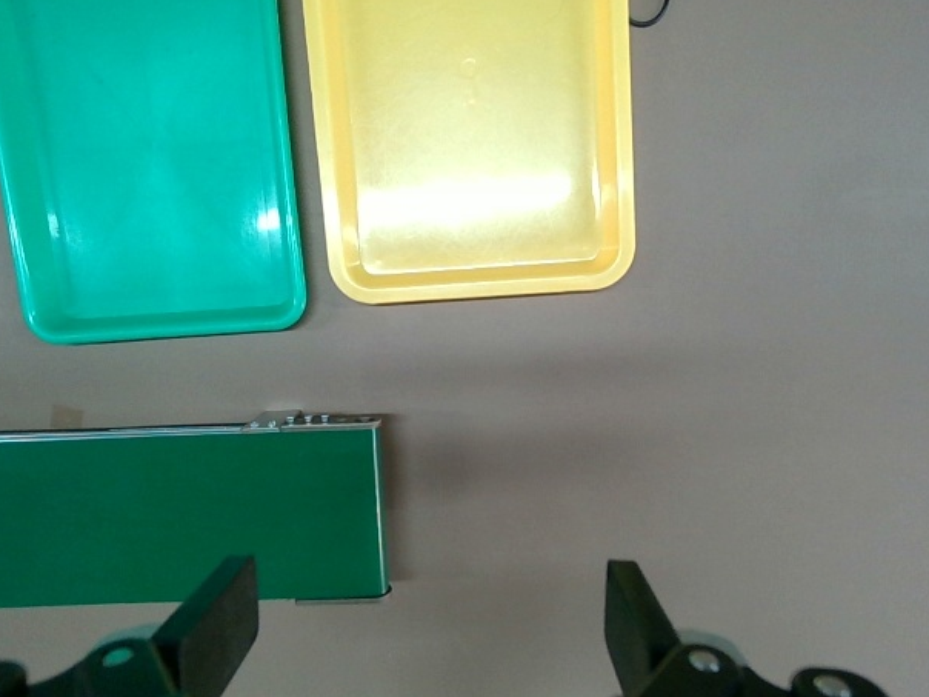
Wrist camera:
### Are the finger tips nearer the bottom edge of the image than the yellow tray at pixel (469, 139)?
yes

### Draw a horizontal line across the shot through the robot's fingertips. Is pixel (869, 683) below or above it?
below

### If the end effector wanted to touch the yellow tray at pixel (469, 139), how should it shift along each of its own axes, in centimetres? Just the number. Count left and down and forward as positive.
[-0.9, -21.0, 38.7]

